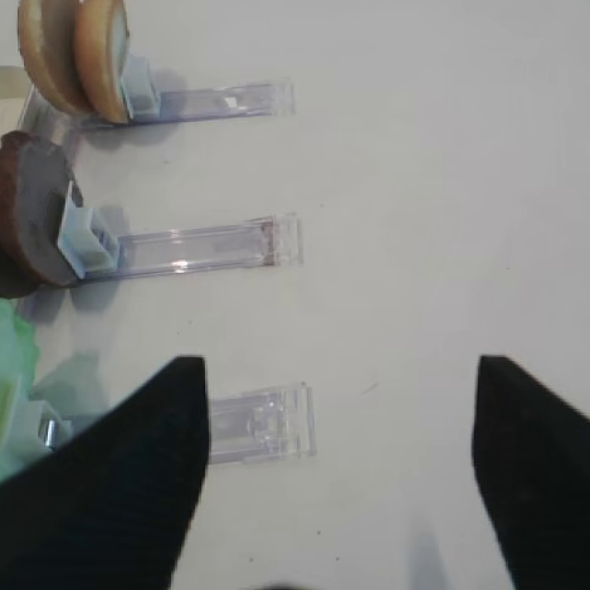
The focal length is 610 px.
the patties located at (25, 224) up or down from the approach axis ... down
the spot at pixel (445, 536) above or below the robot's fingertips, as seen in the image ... below
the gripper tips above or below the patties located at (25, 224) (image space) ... below
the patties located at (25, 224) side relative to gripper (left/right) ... left
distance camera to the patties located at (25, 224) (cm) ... 32.7
